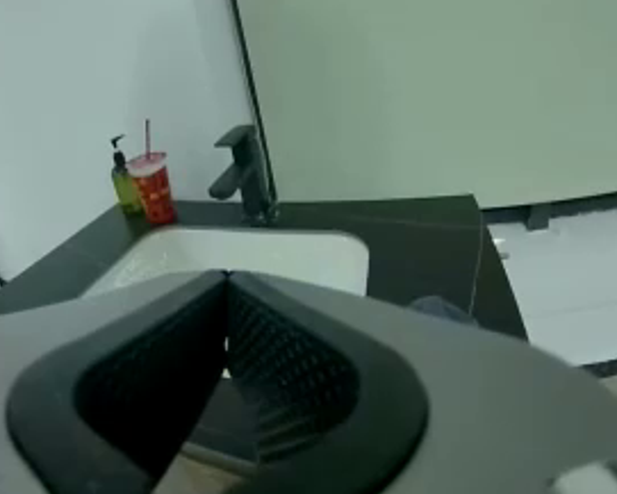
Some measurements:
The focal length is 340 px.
Estimate depth: the spot at pixel 461,190. In cm, please.
91.5 centimeters
Could you figure out which of the spot at pixel 133,37 and the spot at pixel 94,278 is farther away?
The spot at pixel 133,37
How far is the spot at pixel 76,39 from me, looking through this camera? In cm, please.
65.5 centimeters
